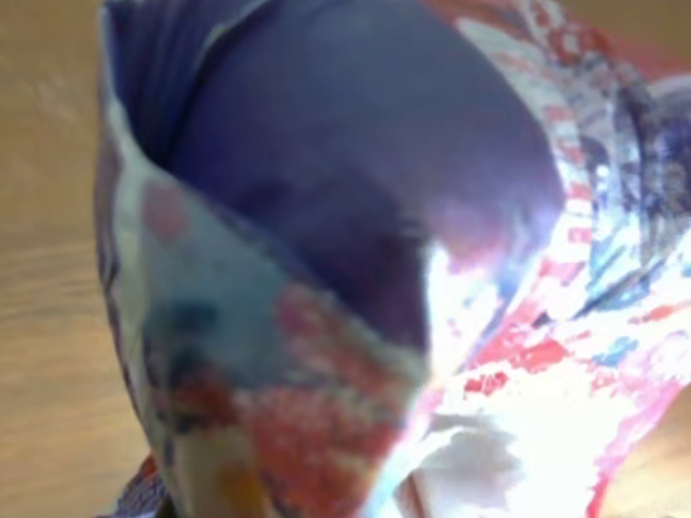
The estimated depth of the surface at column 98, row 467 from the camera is fourteen inches.
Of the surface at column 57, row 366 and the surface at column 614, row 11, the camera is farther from the surface at column 614, row 11.
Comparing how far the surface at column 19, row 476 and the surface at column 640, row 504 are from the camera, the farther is the surface at column 640, row 504.
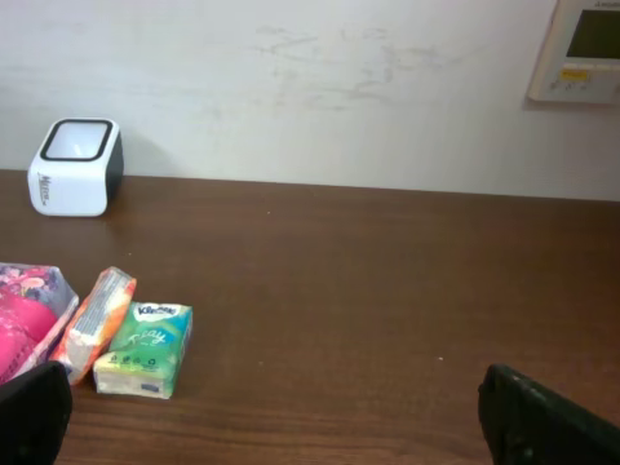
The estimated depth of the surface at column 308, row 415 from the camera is eleven inches.
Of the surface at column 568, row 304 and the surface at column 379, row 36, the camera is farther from the surface at column 379, row 36.
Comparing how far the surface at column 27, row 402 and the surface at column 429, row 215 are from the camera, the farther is the surface at column 429, row 215.
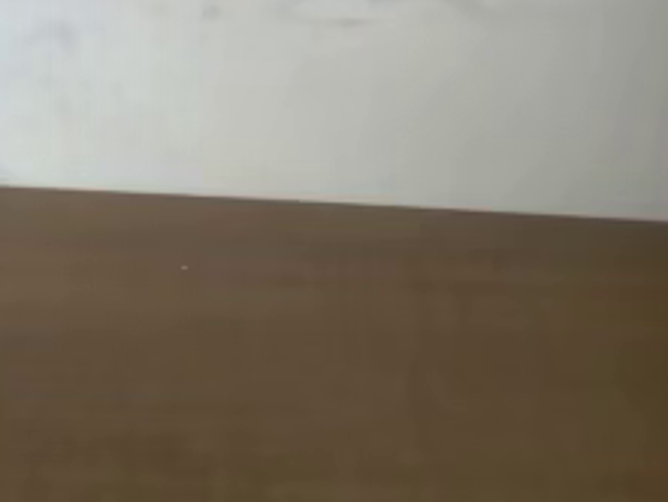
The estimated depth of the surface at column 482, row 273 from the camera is twenty-three inches.
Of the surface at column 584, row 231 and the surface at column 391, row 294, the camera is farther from the surface at column 584, row 231.
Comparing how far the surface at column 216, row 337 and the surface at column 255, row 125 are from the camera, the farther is the surface at column 255, row 125.
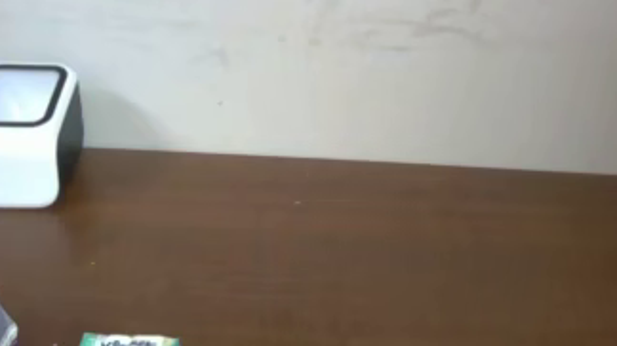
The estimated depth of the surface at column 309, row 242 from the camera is nineteen inches.
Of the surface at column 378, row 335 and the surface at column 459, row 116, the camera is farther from the surface at column 459, row 116.
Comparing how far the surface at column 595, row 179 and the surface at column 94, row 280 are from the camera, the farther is the surface at column 595, row 179.
